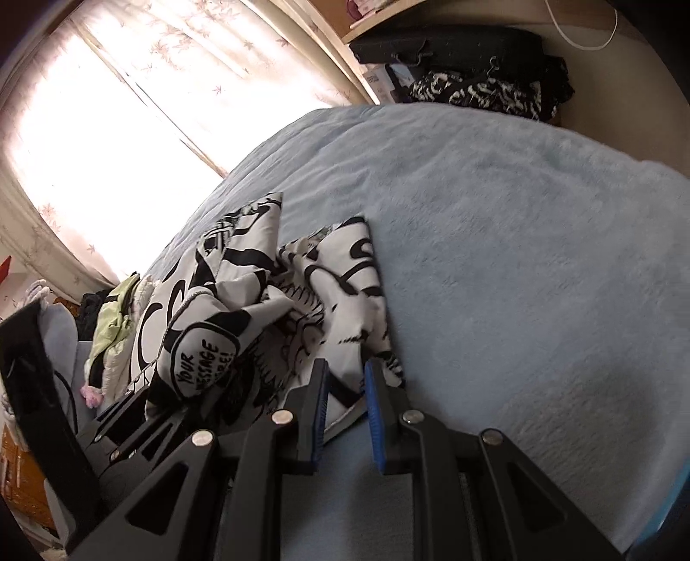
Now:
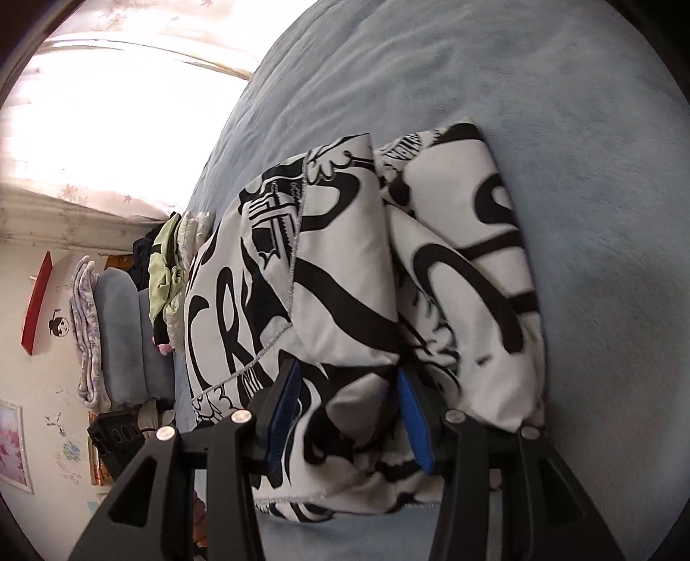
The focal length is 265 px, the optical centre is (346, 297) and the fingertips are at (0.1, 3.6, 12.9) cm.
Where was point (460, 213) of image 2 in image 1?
[342, 258]
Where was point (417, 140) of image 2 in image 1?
[330, 228]
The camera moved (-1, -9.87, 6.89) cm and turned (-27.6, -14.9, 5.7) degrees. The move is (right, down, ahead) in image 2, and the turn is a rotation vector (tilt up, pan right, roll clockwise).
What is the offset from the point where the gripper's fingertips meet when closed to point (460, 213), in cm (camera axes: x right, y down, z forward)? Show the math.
Match in image 1: (342, 258)
Lens distortion: large, but it has little effect on this depth
Without the rotation = (342, 258) rotated by (27.6, 14.9, -5.7) degrees = (408, 97)
Parallax in y = 97 - 213 = -116 px
Pixels from centre = 97 - 297 = -200 px
Depth = (focal length · move down - pixels from centre · move ahead) / parallax = (265 · (-9.87) - (-200) · 6.89) / (-116) = (-2615.55 - (-1378)) / (-116) = -1237.55 / (-116) = 10.7 cm
Right of the camera ≈ 5.1 cm
Down from the camera ≈ -3.7 cm
From the fingertips = (right, down, depth) - fingertips = (5.1, -3.7, 10.7) - (0.1, 3.6, 12.9) = (5.0, -7.3, -2.2) cm
If I closed now, would that point be between the fingertips? no
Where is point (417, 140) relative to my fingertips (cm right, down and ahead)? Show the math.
Match in image 1: (330, 228)
Lens distortion: too large to triangulate
Estimated depth ≈ 14.0 cm
Right of the camera ≈ 4.5 cm
Down from the camera ≈ -9.8 cm
From the fingertips = (right, down, depth) - fingertips = (4.5, -9.8, 14.0) - (0.1, 3.6, 12.9) = (4.4, -13.4, 1.1) cm
If I closed now, would that point be between the fingertips? no
